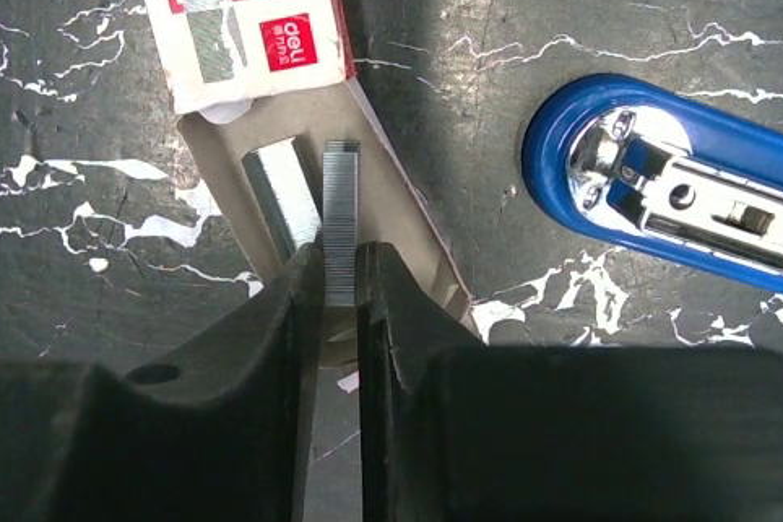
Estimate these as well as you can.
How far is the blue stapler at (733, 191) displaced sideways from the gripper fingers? With respect to the gripper tips, the lateral displacement of the blue stapler at (733, 191) is 7.6 cm right.
